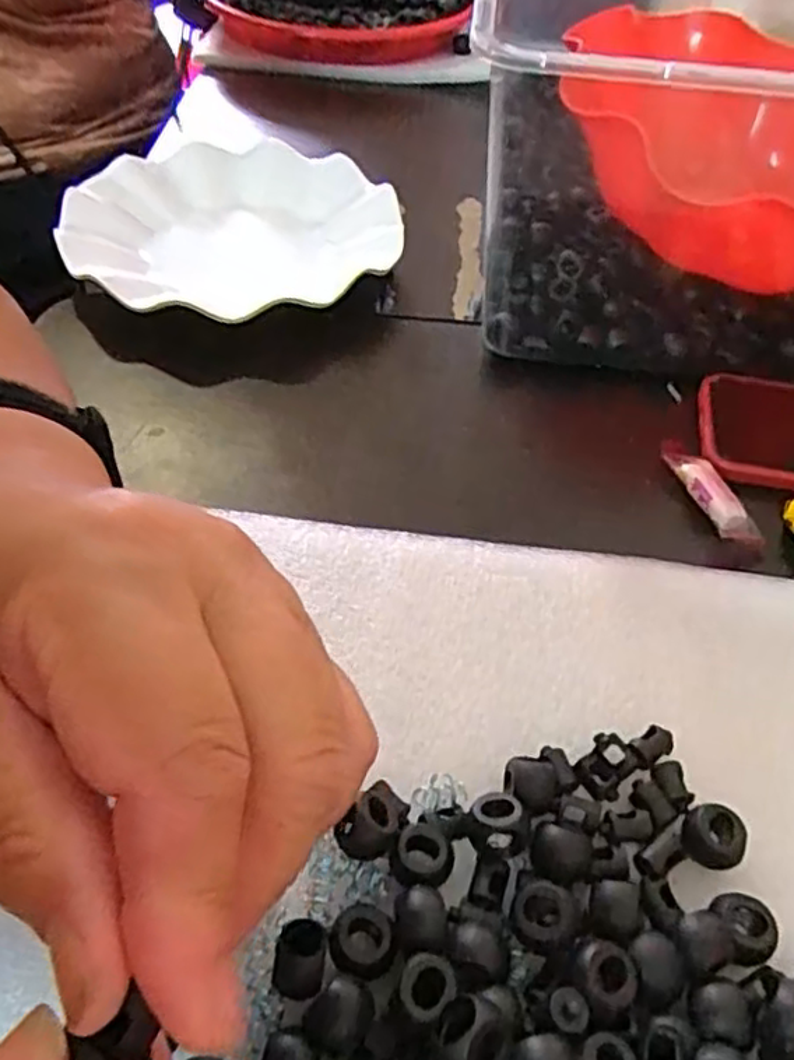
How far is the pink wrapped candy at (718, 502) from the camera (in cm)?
34.8
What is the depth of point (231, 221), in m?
0.45
